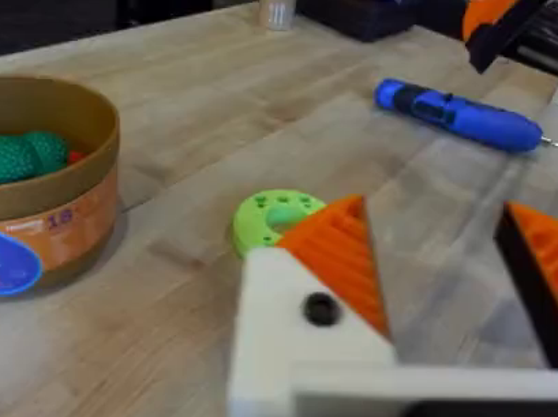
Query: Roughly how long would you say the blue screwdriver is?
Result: about 21.2 centimeters
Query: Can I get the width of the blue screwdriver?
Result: about 4.8 centimeters
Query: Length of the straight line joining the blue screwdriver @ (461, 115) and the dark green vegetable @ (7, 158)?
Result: about 48.5 centimeters
